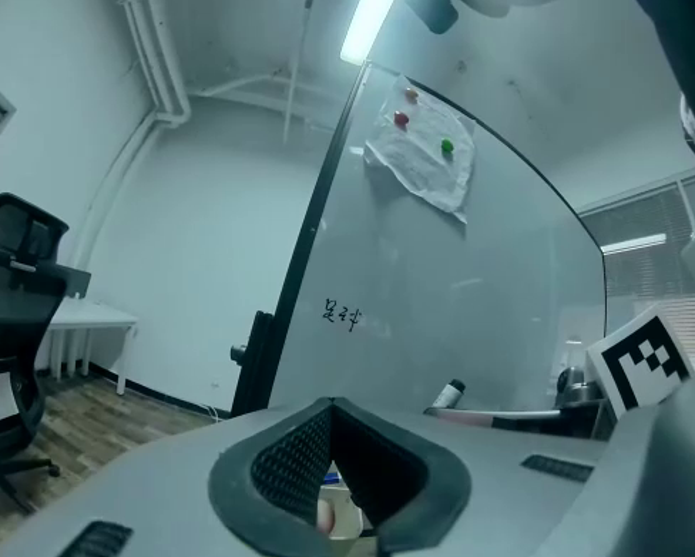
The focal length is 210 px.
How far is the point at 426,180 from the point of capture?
336 mm

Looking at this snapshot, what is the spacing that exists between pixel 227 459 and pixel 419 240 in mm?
321

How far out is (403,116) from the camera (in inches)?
13.56

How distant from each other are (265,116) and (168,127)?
110.8 centimetres

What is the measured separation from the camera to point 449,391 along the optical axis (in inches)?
6.20

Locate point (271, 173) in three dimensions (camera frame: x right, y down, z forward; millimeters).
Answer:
(-749, -1071, 1978)

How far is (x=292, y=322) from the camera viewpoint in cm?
24.3

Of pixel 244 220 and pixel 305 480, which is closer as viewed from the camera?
pixel 305 480

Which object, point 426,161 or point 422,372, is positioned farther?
point 426,161

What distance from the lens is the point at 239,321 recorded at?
172.2 centimetres

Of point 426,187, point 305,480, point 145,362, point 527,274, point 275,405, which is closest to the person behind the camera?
point 305,480

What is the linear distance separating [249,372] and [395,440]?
199 millimetres

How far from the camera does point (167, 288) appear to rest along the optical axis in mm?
1538

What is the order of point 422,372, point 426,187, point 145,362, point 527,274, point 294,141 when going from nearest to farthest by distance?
1. point 422,372
2. point 426,187
3. point 527,274
4. point 145,362
5. point 294,141

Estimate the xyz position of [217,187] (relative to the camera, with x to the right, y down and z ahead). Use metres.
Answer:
(-1.233, -0.898, 1.787)

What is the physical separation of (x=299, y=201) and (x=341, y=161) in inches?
74.34

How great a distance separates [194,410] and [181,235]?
5.343 feet

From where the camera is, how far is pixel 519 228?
15.80 inches

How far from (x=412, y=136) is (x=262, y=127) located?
2418 mm

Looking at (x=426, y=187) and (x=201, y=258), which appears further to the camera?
(x=201, y=258)

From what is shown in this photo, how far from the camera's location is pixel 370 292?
27.7cm

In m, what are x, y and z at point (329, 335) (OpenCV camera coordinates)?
(-0.021, 0.069, 0.253)

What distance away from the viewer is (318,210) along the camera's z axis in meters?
0.274
